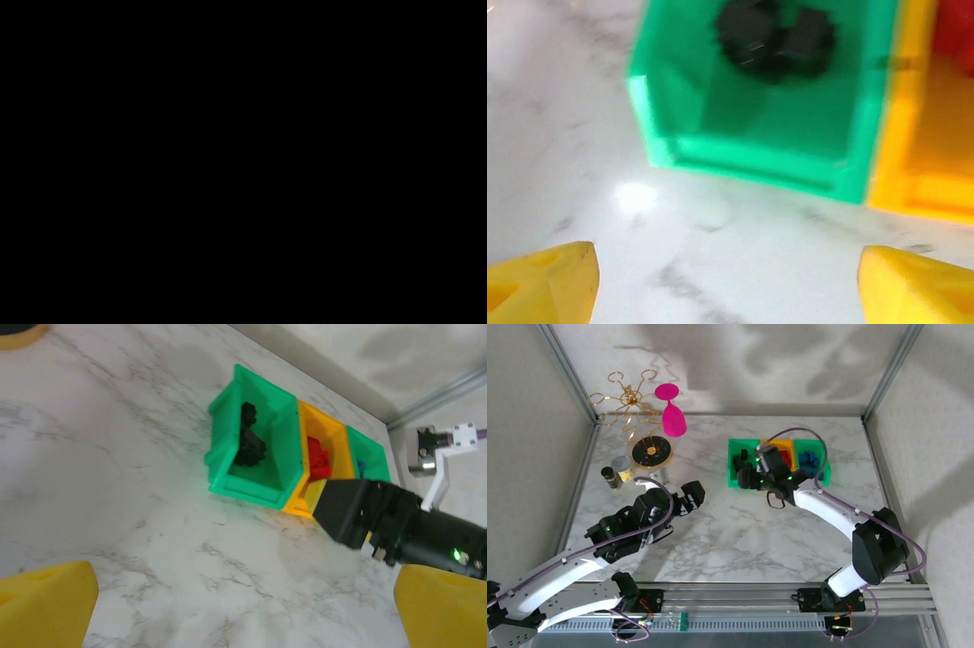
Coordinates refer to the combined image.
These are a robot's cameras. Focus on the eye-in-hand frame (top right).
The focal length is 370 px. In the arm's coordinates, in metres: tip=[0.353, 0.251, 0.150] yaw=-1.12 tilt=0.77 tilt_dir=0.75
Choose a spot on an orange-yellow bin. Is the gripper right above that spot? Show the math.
Orange-yellow bin: pixel (953, 193)
Where the gripper would land: (791, 248)
Error right in the image ≈ 0.078 m
Error up in the image ≈ 0.025 m
Image right, in the arm's axes = (cos(yaw), sin(yaw)) = (cos(-1.12), sin(-1.12)) = (0.436, -0.900)
Image up, in the arm's axes = (-sin(yaw), cos(yaw)) = (0.900, 0.436)
Move = error right × image right + error up × image up = 0.078 × (0.436, -0.900) + 0.025 × (0.900, 0.436) = (0.057, -0.059) m
Goal = tip + move = (0.353, 0.251) + (0.057, -0.059) = (0.410, 0.192) m
Distance to move = √(0.057² + (-0.059)²) = 0.082 m
Lined up (within 0.02 m)? 0.082 ≥ 0.02, so no
